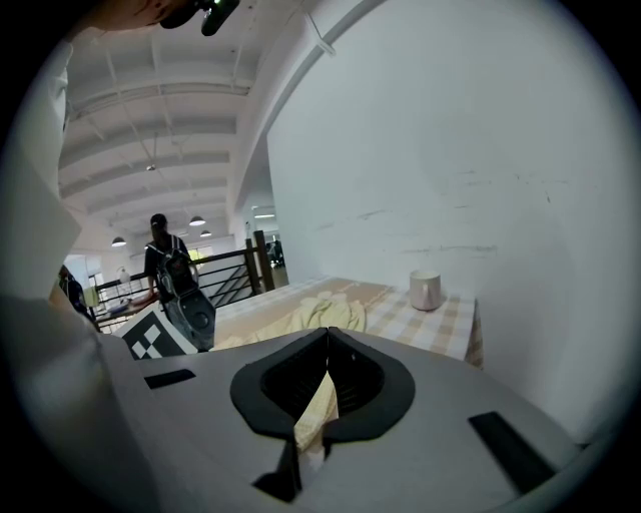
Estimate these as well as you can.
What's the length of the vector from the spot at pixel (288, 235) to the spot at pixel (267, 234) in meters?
about 3.73m

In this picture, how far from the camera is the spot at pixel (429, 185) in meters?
about 0.38m

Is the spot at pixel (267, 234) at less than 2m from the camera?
no

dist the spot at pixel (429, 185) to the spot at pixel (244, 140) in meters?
about 2.64m

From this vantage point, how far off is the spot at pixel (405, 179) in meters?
about 0.43m

